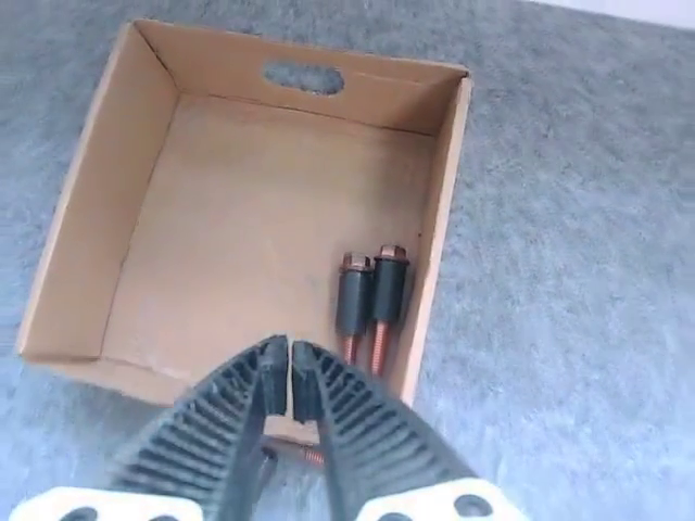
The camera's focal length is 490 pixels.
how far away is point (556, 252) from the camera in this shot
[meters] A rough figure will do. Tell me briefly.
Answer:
Point (556, 252) lies at roughly 0.29 meters from the camera.
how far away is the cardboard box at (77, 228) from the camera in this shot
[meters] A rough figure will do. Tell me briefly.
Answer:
The cardboard box at (77, 228) lies at roughly 0.27 meters from the camera.
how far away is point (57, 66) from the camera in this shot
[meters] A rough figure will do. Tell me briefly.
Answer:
Point (57, 66) lies at roughly 0.35 meters from the camera.
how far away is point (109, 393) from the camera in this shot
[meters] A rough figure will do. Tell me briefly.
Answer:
Point (109, 393) lies at roughly 0.30 meters from the camera.
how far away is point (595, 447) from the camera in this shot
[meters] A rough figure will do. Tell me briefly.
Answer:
Point (595, 447) lies at roughly 0.27 meters from the camera.
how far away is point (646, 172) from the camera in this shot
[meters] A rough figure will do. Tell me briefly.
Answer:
Point (646, 172) lies at roughly 0.30 meters from the camera.
